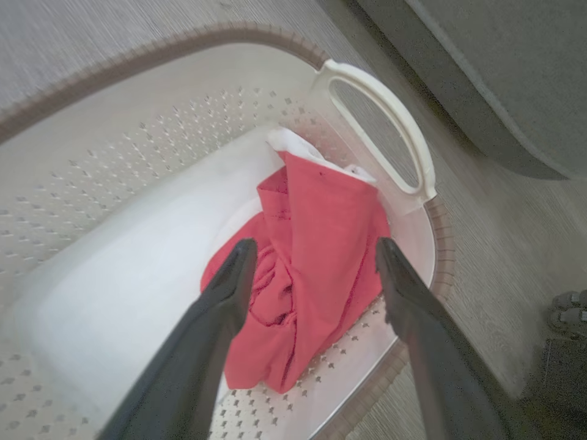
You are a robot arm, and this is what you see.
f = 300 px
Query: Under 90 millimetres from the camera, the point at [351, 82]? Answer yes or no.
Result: no
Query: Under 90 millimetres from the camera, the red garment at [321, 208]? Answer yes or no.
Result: no
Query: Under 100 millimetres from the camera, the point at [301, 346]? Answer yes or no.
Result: no
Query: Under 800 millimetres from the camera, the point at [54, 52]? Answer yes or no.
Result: yes
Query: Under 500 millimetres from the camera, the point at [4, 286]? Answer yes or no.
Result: yes
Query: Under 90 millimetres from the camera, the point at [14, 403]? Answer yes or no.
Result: no
